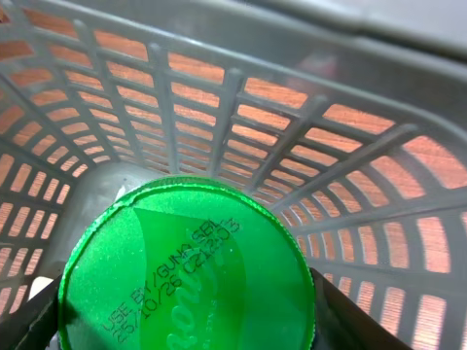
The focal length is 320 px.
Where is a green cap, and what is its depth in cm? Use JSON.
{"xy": [186, 278], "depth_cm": 8.3}
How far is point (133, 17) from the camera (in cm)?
12.1
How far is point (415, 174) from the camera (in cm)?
13.5
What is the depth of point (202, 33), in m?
0.12
